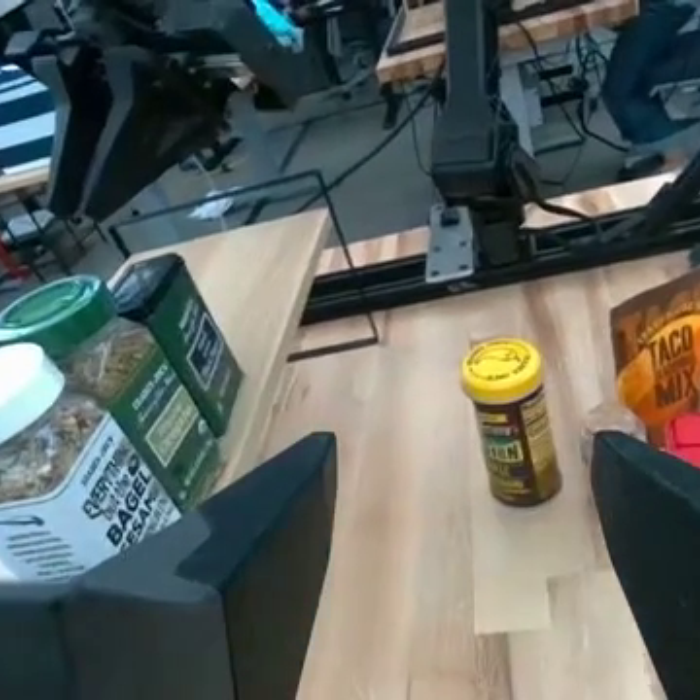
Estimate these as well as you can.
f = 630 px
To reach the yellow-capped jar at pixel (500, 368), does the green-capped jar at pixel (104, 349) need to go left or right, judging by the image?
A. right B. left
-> A
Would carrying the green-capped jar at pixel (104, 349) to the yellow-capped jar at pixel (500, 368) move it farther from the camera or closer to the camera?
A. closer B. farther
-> B
